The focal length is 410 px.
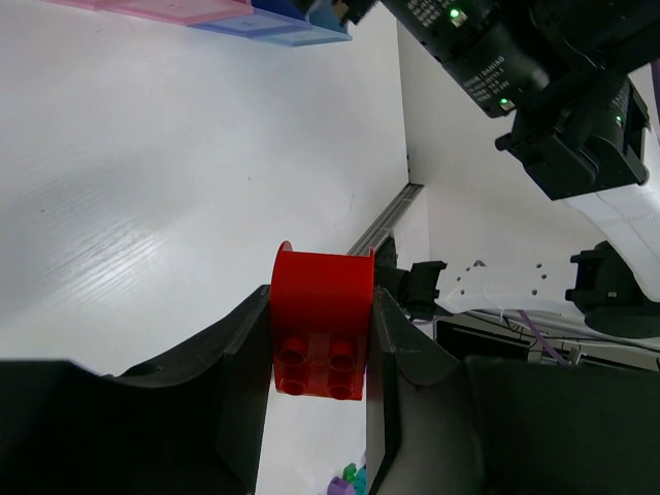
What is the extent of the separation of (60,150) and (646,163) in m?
0.390

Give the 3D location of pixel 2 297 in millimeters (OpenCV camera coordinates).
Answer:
(-203, 29, 248)

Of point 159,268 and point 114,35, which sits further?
point 159,268

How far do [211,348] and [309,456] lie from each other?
23.87 inches

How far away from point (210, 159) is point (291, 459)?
1.422 ft

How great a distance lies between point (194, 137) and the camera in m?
0.355

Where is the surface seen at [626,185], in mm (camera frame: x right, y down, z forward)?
(198, -44, 268)

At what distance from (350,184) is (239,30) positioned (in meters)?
0.291

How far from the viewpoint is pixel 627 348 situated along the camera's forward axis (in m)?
0.781

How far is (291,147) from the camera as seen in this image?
47.6 cm

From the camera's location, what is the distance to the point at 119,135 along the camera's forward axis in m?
0.297

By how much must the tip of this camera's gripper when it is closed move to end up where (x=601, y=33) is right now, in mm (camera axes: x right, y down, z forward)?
(141, -125, 50)

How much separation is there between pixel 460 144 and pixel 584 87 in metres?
0.573

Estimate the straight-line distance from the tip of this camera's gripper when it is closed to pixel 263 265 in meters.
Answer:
0.322

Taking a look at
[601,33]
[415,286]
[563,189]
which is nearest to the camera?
[601,33]

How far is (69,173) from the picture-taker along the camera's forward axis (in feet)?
0.889

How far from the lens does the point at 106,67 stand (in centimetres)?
28.2

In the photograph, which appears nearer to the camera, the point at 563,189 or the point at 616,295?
the point at 563,189

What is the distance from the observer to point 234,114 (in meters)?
0.392

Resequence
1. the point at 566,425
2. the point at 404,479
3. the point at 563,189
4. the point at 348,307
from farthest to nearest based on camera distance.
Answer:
the point at 563,189, the point at 348,307, the point at 404,479, the point at 566,425

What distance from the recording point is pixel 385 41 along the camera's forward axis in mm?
641

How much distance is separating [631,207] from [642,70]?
439mm

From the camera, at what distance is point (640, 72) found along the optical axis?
0.584 m

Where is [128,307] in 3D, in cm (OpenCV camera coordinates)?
(-16.2, 4.5, 32.4)

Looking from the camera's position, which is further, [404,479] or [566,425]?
[404,479]

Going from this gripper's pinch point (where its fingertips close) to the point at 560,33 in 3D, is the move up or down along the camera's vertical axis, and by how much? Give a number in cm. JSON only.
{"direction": "up", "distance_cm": 12.9}

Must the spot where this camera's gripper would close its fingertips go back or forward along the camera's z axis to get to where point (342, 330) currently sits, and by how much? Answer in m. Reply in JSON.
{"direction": "back", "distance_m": 0.023}
